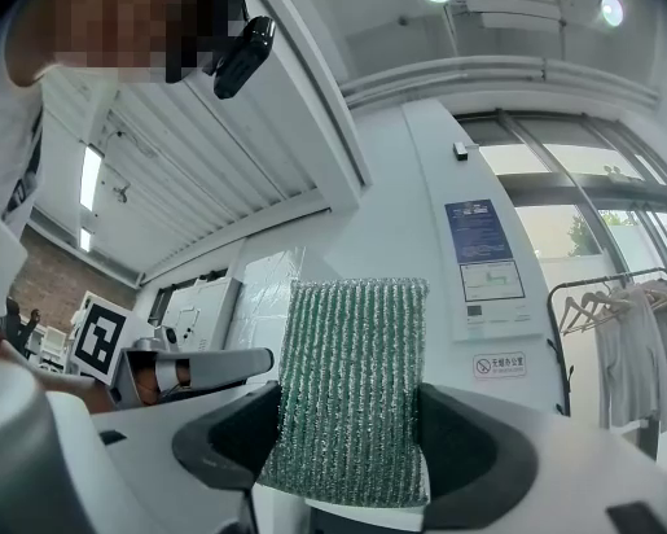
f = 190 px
Prompt: the depth at the green ribbed scrubber located at (351, 392)?
Response: ~0.3 feet

Prompt: camera to point (464, 357) distance pls
Response: ~2.3 feet

Prompt: How far does point (203, 145) lie from the point of view of this shot?
Response: ~4.4 feet

Prompt: Compute the depth of point (327, 189) in camera coordinates.
Response: ~4.5 feet

Prompt: How far from the camera would you say point (246, 241) is?
Response: ~6.4 feet

Prompt: What's the depth to point (376, 252)?
Response: ~3.9 feet

Prompt: From the camera, how far is point (263, 148)?
Response: ~4.6 feet

